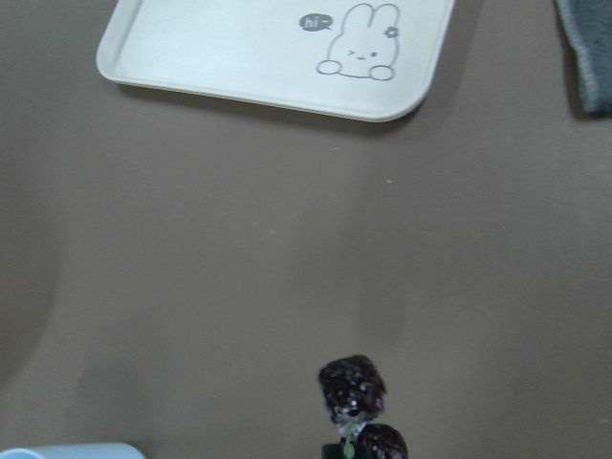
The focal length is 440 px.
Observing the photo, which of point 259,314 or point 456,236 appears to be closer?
point 456,236

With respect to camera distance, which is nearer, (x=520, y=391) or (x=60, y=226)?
(x=520, y=391)

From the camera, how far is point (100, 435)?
0.320 metres

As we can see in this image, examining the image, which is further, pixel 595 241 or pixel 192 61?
pixel 192 61

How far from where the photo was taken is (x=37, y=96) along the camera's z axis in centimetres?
44.4

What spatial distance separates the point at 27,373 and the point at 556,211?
0.406 meters

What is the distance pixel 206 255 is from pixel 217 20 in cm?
21.0

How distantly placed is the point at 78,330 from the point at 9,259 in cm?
11.3

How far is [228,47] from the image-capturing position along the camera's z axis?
1.225ft

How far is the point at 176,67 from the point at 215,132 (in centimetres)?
8.1

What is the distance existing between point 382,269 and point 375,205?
0.143 ft

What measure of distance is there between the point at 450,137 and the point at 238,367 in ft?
0.685

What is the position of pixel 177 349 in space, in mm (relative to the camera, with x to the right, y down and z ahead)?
(-93, 87, 318)

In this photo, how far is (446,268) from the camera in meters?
0.271

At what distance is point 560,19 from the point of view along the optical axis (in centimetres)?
28.6

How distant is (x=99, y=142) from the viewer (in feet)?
1.304

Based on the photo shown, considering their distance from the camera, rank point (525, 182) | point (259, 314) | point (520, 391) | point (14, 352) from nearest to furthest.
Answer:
1. point (520, 391)
2. point (525, 182)
3. point (259, 314)
4. point (14, 352)

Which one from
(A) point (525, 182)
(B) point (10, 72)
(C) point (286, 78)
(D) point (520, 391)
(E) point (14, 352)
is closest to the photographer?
(D) point (520, 391)

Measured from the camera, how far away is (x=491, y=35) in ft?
0.982

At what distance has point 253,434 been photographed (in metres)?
0.283

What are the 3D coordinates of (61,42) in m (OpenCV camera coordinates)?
(-0.253, -0.192, 0.455)

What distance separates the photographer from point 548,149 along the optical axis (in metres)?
0.269

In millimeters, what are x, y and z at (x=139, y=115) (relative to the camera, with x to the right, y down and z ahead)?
(-148, -100, 390)
